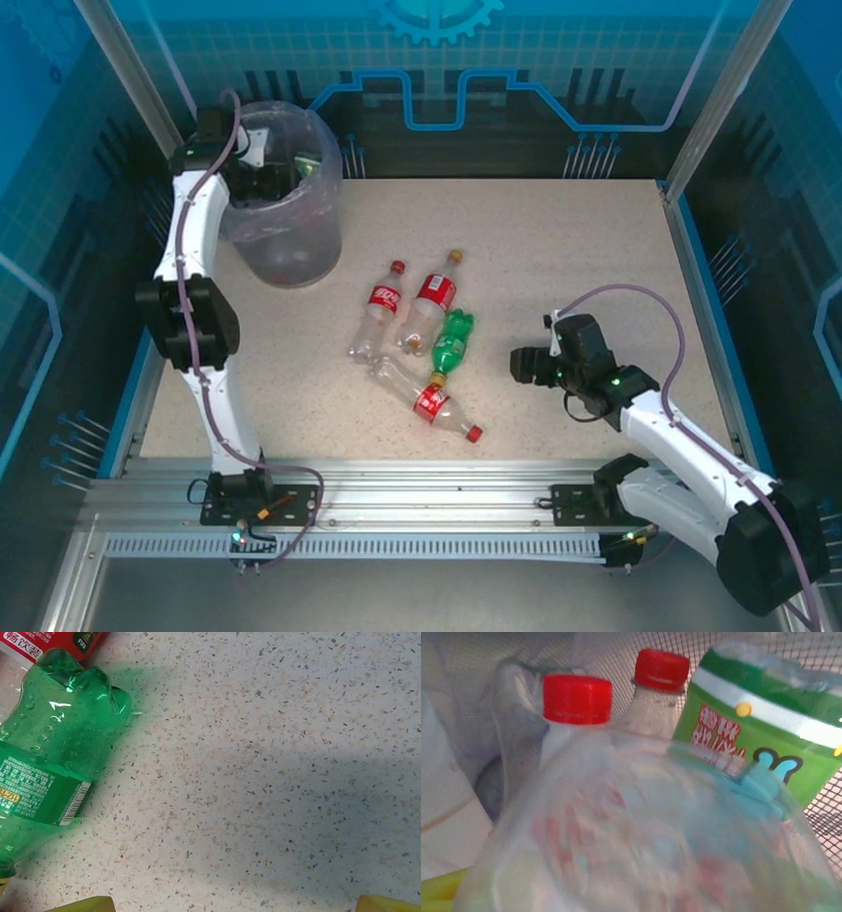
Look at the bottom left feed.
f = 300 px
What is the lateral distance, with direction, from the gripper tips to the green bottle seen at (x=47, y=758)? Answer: left by 10.8 cm
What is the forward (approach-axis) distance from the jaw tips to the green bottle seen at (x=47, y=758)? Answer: 9.9 cm
